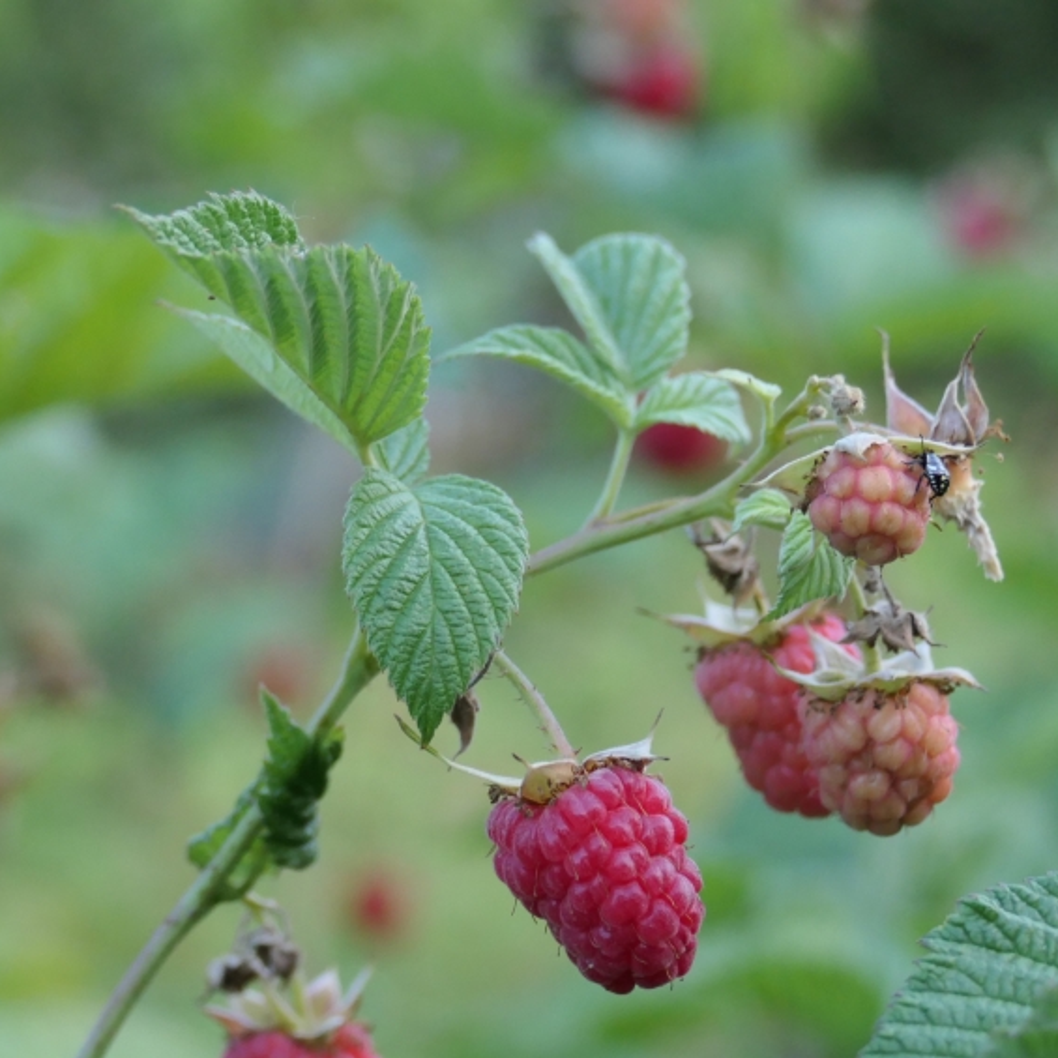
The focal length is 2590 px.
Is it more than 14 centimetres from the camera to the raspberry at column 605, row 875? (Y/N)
Y.
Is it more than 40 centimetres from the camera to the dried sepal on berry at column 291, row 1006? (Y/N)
N.
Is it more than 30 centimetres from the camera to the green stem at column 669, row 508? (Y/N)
N.
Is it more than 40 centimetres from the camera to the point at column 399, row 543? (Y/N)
N.
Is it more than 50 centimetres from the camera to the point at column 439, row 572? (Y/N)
N.
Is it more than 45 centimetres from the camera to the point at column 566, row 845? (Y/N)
N.
